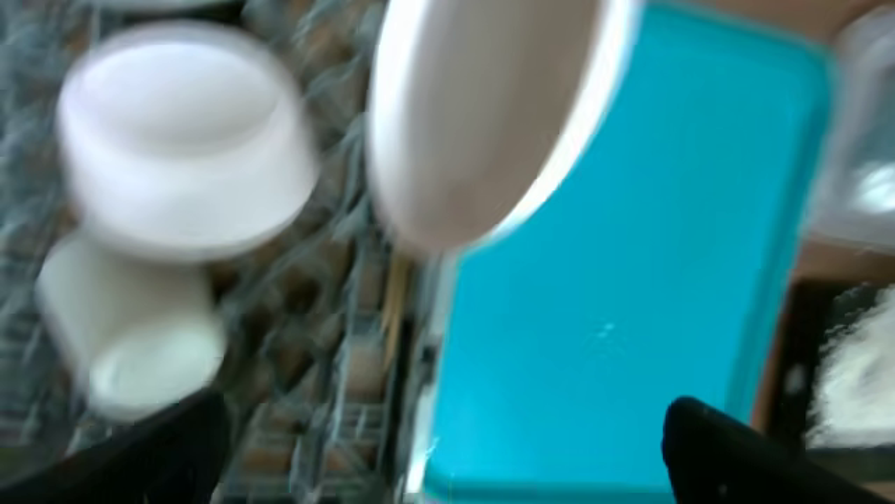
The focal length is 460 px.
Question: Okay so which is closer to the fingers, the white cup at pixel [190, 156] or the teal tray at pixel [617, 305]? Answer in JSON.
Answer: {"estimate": "white cup"}

